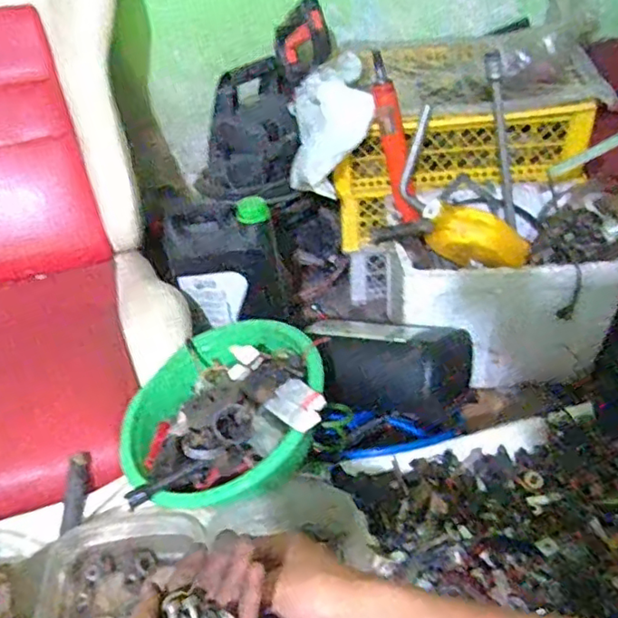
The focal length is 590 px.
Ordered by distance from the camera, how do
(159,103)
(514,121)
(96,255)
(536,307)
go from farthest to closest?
(159,103), (96,255), (514,121), (536,307)

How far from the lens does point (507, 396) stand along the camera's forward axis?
1.011 metres

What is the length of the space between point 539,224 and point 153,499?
0.769 metres

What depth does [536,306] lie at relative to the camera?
36.30 inches

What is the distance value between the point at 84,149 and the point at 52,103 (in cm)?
9.9

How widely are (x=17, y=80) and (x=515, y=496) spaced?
1.043 meters

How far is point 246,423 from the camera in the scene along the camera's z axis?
0.689 metres

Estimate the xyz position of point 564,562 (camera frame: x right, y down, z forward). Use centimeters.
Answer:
(28.9, 28.7, 67.3)

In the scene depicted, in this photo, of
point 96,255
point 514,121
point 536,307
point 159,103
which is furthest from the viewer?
point 159,103

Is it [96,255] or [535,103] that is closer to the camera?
[535,103]

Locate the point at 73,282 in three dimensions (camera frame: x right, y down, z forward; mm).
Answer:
(-432, -49, 1091)

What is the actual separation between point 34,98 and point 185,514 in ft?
2.582

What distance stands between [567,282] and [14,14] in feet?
3.290

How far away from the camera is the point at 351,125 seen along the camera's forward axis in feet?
3.025

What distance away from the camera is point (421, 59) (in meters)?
1.133

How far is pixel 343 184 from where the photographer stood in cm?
104.5

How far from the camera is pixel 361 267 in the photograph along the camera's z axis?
120.1 centimetres

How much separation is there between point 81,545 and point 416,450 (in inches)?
17.06

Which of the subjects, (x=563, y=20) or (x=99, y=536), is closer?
(x=99, y=536)

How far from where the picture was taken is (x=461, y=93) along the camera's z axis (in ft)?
3.317

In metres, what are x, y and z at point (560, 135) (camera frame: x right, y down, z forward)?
(0.420, -0.290, 0.993)

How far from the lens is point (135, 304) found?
94.0 centimetres

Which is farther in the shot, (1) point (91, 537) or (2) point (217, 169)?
(2) point (217, 169)
